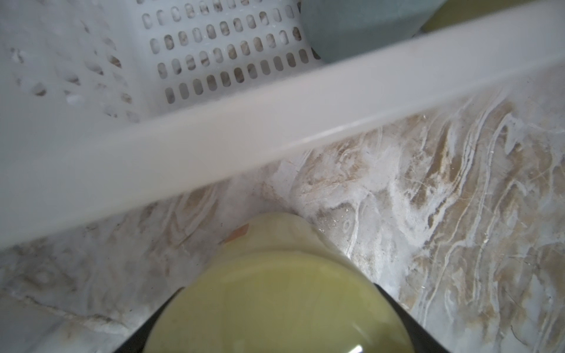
Q: Camera view: the white basket at (130, 56) left or right of the gripper?
A: Left
Q: distance from camera to the white basket at (130, 56)? Report lengths in metres. A rough figure will do.
A: 0.12 m
Q: Need the vertical delta between the gripper's pointing axis and the white basket at (130, 56) in gripper coordinates. Report lengths in metres. A rough figure will do.
A: Up: 0.10 m
